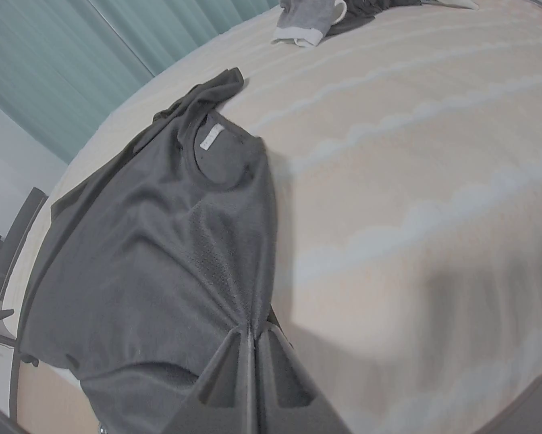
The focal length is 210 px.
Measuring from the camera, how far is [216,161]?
0.17m

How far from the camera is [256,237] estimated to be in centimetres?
11.6

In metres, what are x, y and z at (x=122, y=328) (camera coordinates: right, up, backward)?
(-0.110, -0.085, -0.122)

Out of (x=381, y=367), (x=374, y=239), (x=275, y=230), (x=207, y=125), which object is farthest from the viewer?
(x=207, y=125)

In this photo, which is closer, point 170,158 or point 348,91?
point 348,91

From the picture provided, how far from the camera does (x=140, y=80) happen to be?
129.4 cm

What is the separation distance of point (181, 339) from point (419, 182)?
0.16 metres

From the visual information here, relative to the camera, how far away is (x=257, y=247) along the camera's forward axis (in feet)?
0.37

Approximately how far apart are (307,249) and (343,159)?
0.07 metres

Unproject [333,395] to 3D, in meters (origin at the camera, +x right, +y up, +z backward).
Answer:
(0.028, -0.074, -0.070)

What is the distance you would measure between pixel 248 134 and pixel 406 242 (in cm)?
14.1

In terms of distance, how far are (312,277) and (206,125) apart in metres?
0.21

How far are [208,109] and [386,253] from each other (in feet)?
0.83

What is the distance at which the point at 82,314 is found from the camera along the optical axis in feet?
0.48

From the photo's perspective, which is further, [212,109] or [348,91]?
[212,109]

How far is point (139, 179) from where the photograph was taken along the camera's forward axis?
0.710ft

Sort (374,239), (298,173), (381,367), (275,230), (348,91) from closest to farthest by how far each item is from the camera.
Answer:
1. (381,367)
2. (374,239)
3. (275,230)
4. (298,173)
5. (348,91)

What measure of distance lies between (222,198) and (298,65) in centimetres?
22.1

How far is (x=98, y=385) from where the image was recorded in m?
0.10

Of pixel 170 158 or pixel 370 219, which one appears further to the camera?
pixel 170 158

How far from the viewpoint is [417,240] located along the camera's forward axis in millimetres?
88

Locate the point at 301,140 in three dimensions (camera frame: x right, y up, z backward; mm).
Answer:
(24, 58, -156)

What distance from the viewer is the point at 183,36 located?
3.620ft
